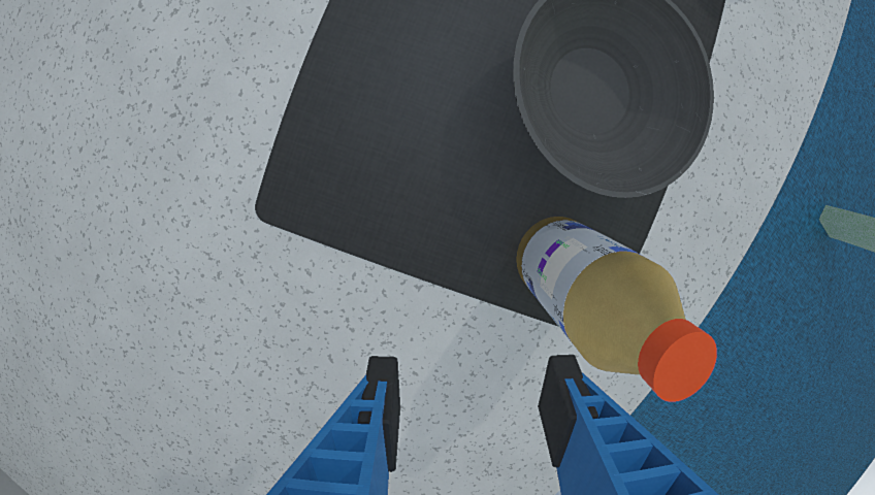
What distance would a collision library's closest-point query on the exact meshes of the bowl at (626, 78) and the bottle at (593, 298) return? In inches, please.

0.9 inches.

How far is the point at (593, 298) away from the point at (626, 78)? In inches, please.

6.8 inches.

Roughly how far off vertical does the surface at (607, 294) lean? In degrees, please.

26°.

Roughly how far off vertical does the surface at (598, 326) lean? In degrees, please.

26°.

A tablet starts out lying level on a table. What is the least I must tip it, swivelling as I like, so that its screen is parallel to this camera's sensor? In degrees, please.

15°.

